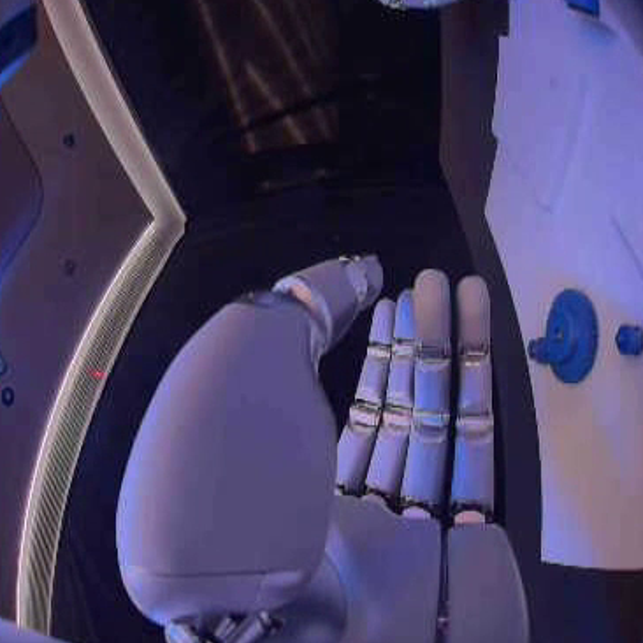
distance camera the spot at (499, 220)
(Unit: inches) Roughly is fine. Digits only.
11
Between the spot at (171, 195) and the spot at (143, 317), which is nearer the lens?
spot at (143, 317)
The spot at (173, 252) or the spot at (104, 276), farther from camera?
spot at (173, 252)
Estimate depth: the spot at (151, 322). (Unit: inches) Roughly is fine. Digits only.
43
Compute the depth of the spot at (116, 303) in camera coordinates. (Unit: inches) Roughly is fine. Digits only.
43
